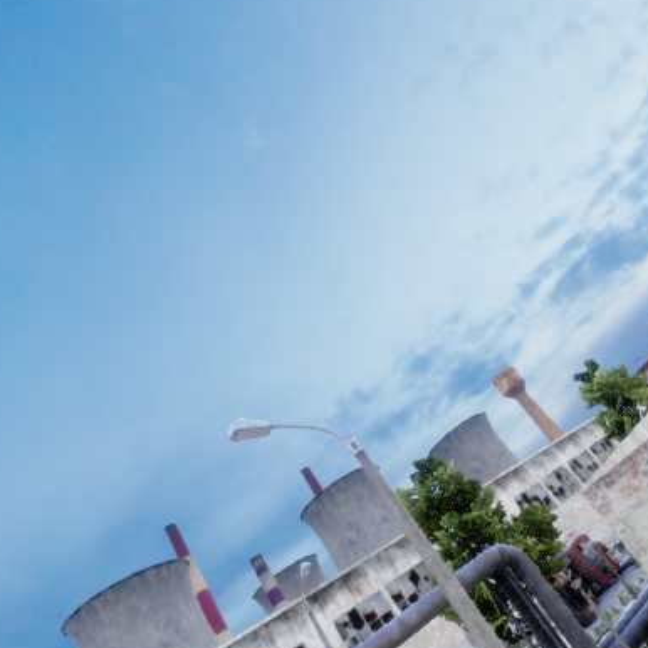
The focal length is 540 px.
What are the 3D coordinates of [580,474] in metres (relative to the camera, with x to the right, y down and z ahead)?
(25.27, 14.96, 48.69)

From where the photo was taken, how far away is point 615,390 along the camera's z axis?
26101 millimetres

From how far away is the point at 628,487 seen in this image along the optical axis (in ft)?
44.6

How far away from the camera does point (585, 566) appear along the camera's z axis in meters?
29.8

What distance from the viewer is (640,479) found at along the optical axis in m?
13.3

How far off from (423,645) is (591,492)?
22.1 meters

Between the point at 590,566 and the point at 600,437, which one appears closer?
the point at 590,566

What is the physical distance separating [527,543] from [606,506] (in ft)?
11.0

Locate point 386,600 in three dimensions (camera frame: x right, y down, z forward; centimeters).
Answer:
(413, 1748, 3252)

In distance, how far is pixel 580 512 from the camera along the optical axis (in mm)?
41570

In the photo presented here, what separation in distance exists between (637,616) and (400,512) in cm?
979

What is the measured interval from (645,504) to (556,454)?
124ft

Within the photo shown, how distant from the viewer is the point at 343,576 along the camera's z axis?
32.9 metres

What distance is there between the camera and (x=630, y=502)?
13636 mm

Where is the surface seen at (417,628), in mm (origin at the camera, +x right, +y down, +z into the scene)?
(2385, 7664, 12785)

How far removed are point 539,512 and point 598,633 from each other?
29.2 feet

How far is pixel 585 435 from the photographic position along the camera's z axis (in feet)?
159

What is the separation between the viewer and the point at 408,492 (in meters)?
19.0

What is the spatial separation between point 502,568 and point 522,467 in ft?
103
